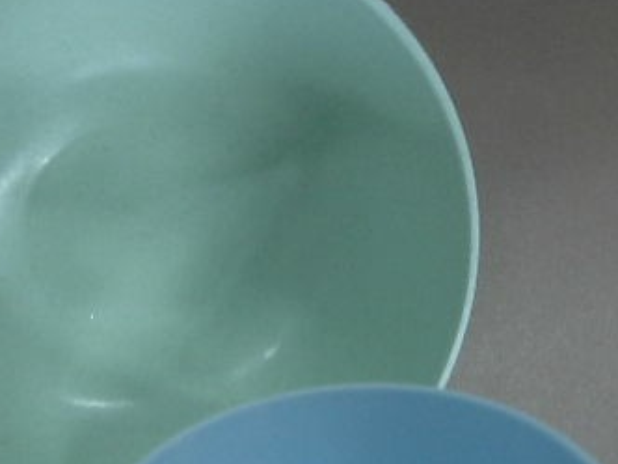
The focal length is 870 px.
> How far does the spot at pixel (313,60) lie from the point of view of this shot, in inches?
8.9 inches
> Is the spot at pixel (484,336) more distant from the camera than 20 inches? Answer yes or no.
no
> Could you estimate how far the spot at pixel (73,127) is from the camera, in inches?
8.7 inches
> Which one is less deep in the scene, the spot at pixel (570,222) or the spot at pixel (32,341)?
the spot at pixel (32,341)
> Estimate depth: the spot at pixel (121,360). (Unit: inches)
9.1 inches
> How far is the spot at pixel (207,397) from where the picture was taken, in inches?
9.5 inches
